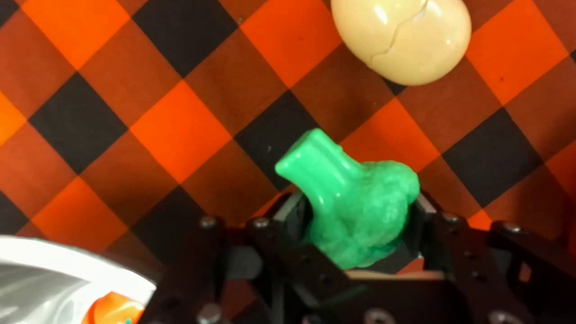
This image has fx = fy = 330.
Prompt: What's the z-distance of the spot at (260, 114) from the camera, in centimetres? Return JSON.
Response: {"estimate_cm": 18.2}

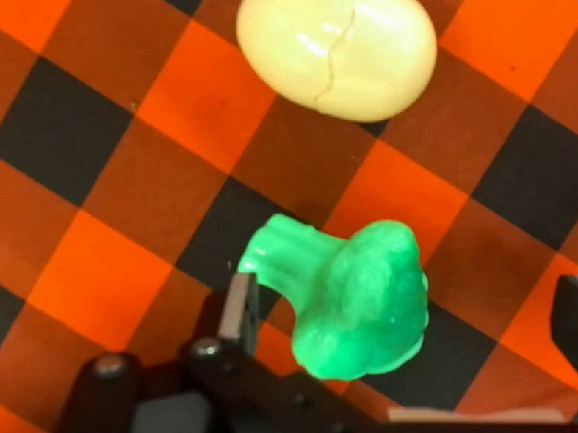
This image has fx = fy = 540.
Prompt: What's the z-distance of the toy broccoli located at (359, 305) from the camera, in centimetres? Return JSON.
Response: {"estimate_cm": 15.6}

